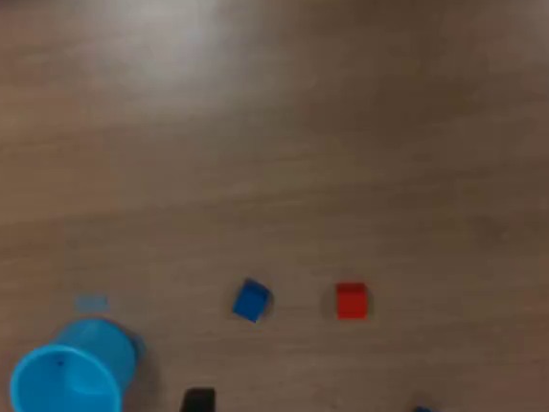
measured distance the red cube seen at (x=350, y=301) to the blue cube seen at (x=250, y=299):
90 mm
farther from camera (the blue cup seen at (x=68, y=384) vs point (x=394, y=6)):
The blue cup seen at (x=68, y=384)
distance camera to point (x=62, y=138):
530 mm
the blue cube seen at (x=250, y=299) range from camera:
533 mm
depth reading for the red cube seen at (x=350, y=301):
527 mm
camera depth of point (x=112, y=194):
541 mm
